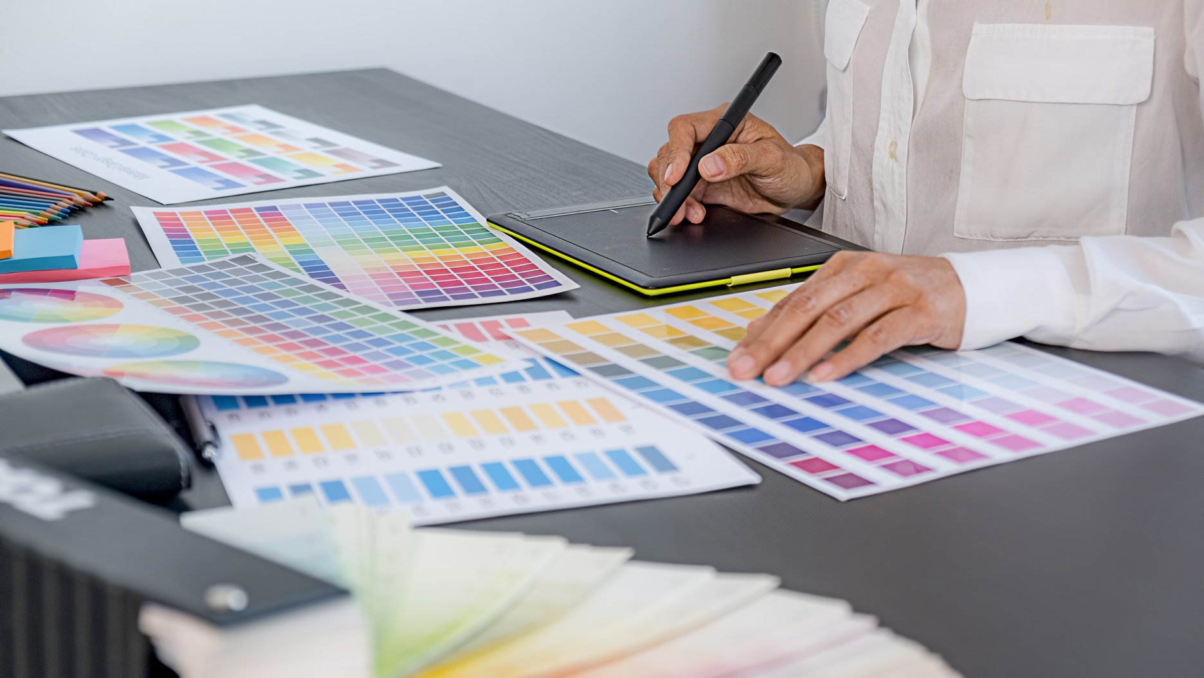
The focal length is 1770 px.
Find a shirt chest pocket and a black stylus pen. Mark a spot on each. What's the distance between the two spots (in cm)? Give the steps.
Shirt chest pocket: pixel (1050, 130), depth ≈ 116.4 cm
Black stylus pen: pixel (713, 143), depth ≈ 116.5 cm
Difference across the image ≈ 22.2 cm
Depth difference = 116.5 - 116.4 = 0.1 cm
Distance = √(difference across the image² + depth difference²) = √(22.2² + 0.1²) = 22.2 cm
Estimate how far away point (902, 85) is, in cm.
125.2
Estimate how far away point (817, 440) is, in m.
0.803
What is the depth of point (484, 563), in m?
0.671
